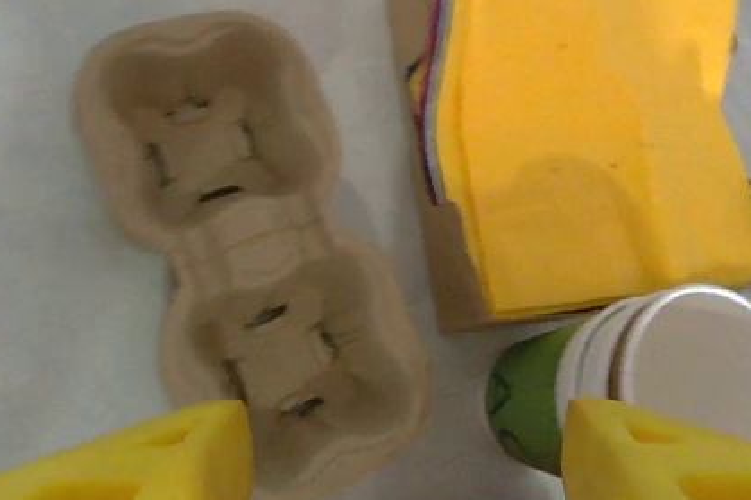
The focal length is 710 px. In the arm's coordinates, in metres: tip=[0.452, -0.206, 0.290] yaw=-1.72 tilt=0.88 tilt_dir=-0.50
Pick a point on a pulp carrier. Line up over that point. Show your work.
Pulp carrier: at (239, 260)
Where the gripper would land: (184, 437)
Gap right in the image ≈ 0.009 m
Gap up in the image ≈ 0.069 m
Image right, in the arm's axes = (cos(yaw), sin(yaw)) = (cos(-1.72), sin(-1.72)) = (-0.149, -0.989)
Image up, in the arm's axes = (-sin(yaw), cos(yaw)) = (0.989, -0.149)
Move = gap right × image right + gap up × image up = 0.009 × (-0.149, -0.989) + 0.069 × (0.989, -0.149) = (0.067, -0.019) m
New position = tip + move = (0.452, -0.206) + (0.067, -0.019) = (0.519, -0.225) m
Distance to move = √(0.067² + (-0.019)²) = 0.070 m
Lined up before moving (within 0.02 m)? 0.070 ≥ 0.02, so no
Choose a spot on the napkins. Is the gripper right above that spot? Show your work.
Napkins: at (581, 126)
Where the gripper would land: (184, 437)
Gap right in the image ≈ 0.198 m
Gap up in the image ≈ 0.166 m
Image right, in the arm's axes = (cos(yaw), sin(yaw)) = (cos(-1.72), sin(-1.72)) = (-0.149, -0.989)
Image up, in the arm's axes = (-sin(yaw), cos(yaw)) = (0.989, -0.149)
Move = gap right × image right + gap up × image up = 0.198 × (-0.149, -0.989) + 0.166 × (0.989, -0.149) = (0.135, -0.221) m
New position = tip + move = (0.452, -0.206) + (0.135, -0.221) = (0.587, -0.427) m
Distance to move = √(0.135² + (-0.221)²) = 0.259 m
Lined up (within 0.02 m)? 0.259 ≥ 0.02, so no
